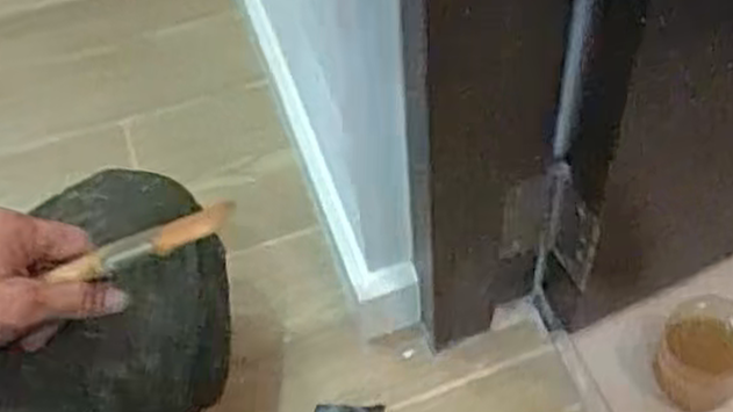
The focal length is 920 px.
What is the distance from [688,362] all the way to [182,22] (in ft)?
2.224

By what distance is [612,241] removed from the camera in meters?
0.960

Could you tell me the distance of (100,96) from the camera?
1092mm

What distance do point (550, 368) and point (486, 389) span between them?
0.197ft

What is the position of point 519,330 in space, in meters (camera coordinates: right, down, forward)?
(0.140, 0.113, 0.826)

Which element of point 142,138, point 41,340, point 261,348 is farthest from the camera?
point 142,138

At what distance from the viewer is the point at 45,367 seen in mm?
571

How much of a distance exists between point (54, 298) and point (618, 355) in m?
0.480

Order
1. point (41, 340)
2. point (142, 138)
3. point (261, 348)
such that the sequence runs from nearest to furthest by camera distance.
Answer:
point (41, 340), point (261, 348), point (142, 138)

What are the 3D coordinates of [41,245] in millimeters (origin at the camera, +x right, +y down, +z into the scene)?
(-183, 22, 560)

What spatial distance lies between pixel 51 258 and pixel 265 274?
34.6 centimetres

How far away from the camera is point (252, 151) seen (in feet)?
3.272

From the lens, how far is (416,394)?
0.790m

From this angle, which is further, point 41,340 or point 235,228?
point 235,228

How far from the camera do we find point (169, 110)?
41.18 inches

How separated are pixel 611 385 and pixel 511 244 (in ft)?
0.541

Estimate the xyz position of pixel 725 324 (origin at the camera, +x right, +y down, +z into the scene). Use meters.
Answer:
(0.298, 0.099, 0.732)

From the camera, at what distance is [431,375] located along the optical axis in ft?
2.634

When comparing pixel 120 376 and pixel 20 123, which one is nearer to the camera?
pixel 120 376

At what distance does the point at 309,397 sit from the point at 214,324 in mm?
133

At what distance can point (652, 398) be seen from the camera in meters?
0.781

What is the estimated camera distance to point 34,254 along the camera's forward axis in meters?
0.559

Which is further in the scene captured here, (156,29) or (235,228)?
(156,29)
